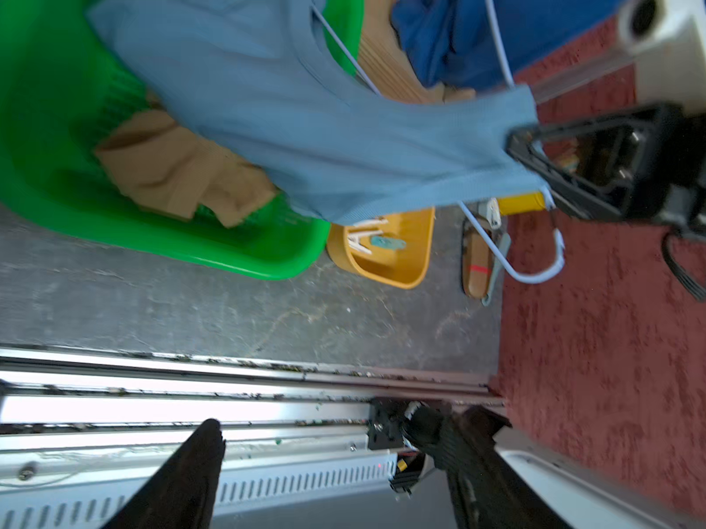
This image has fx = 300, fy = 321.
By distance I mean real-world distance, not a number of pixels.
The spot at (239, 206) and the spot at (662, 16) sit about 0.343 metres from each other.
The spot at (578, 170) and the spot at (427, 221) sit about 0.259 metres from each other.
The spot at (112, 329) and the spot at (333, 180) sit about 0.254 metres from each other.
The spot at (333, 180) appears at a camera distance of 0.232 metres.
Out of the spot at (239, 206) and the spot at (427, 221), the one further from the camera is the spot at (427, 221).
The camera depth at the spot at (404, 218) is 0.514 metres.
